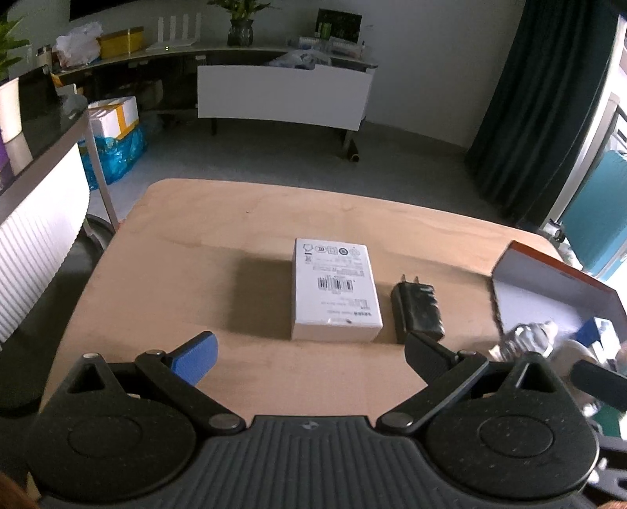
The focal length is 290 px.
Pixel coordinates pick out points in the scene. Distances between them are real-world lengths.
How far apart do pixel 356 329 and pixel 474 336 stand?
114mm

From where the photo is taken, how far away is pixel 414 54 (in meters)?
1.03

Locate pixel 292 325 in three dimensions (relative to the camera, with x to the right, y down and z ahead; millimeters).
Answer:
(-13, 36, 187)

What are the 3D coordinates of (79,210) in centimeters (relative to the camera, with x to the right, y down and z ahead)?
(-42.9, -11.1, 40.4)

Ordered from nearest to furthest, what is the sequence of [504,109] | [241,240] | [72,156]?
[241,240]
[72,156]
[504,109]

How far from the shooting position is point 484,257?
0.29m

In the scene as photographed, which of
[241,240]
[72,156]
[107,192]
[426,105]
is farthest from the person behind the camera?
[426,105]

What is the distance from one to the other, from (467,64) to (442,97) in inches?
9.22

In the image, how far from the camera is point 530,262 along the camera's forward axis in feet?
0.80

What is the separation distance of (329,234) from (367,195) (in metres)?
0.80

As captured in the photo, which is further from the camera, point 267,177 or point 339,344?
point 267,177

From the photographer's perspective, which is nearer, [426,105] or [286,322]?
[286,322]

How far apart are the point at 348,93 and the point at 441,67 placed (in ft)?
2.16

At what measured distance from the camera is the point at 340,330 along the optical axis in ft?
0.61

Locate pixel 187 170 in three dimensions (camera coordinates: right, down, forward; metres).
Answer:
(-0.463, -0.369, 0.967)

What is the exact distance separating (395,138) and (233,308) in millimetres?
1460

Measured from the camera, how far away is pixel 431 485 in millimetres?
40

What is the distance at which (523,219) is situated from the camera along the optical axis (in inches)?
40.08

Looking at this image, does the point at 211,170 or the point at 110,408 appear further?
the point at 211,170

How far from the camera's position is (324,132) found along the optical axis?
4.262 ft

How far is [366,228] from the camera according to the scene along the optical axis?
28.6cm

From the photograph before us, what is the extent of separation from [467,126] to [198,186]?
60.31 inches

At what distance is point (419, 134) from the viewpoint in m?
1.37
